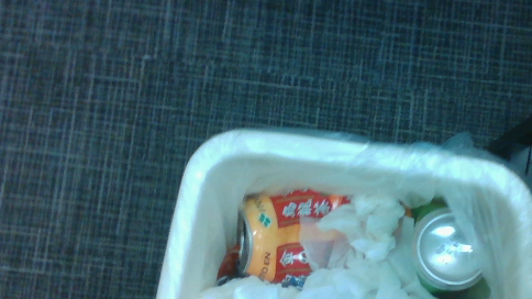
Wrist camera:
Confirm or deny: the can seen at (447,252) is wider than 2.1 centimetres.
yes
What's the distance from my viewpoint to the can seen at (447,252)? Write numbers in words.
forty-three centimetres
